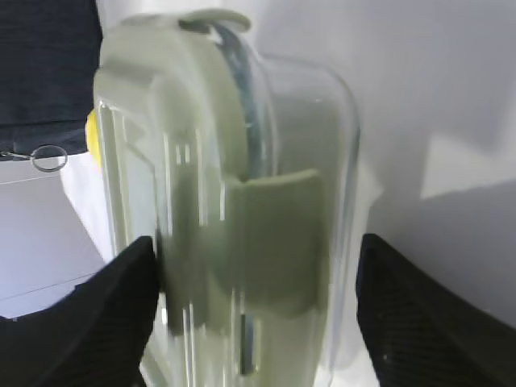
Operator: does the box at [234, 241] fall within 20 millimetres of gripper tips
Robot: No
